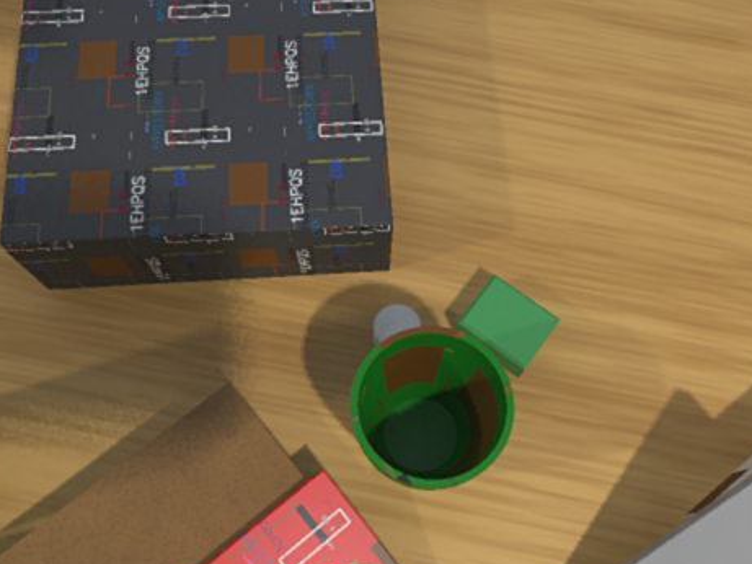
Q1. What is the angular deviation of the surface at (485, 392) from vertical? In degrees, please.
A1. 8 deg

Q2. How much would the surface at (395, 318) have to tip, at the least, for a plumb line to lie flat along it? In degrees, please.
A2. 90 deg

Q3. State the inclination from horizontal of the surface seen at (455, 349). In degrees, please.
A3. 86 deg

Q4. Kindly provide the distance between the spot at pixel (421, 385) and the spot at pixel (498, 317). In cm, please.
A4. 4.5 centimetres

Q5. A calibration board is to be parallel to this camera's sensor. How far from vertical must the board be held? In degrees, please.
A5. 68 deg

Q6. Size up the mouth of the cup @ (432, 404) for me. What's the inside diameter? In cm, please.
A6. 5.3 centimetres

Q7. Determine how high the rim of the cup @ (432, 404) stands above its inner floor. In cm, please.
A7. 6.0 centimetres

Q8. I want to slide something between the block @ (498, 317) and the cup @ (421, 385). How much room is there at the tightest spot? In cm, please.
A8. 2.3 centimetres

